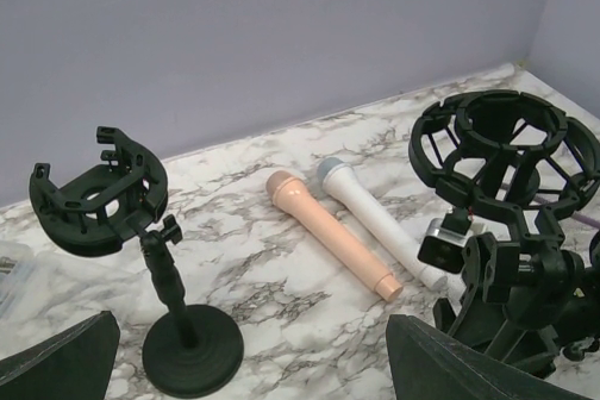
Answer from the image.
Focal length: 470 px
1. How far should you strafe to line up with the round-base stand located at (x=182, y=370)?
8.8 cm left.
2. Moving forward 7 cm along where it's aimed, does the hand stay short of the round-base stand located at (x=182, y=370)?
Yes.
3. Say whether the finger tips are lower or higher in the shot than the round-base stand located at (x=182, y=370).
Higher.
